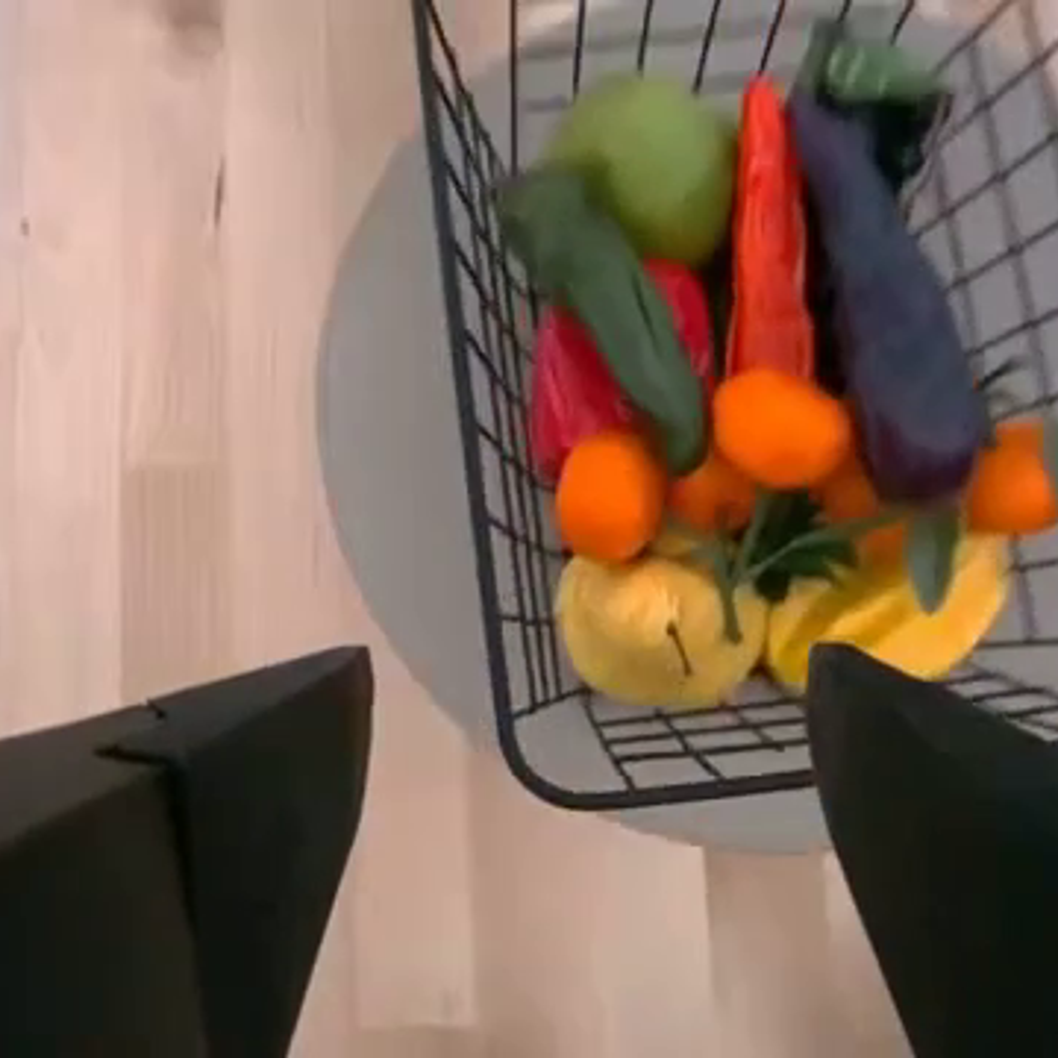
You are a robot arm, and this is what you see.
Question: Order the lemon and the disc by distance to the camera: which is closest?
(A) the lemon
(B) the disc
Answer: (A) the lemon

Question: will need to grip one of the tangerines, how wide is it
(A) 41 mm
(B) 24 mm
Answer: (A) 41 mm

Question: Tell me the width of the red chili in the real world.
(A) 25 mm
(B) 14 mm
Answer: (A) 25 mm

Question: So how far away from us is the apple in this picture?
(A) 175 mm
(B) 343 mm
(C) 45 mm
(D) 89 mm
Answer: (B) 343 mm

Question: the depth at the eggplant?
(A) 29 mm
(B) 134 mm
(C) 290 mm
(D) 62 mm
Answer: (C) 290 mm

Question: What's the z-distance of the red chili from the camera?
(A) 324 mm
(B) 1347 mm
(C) 660 mm
Answer: (A) 324 mm

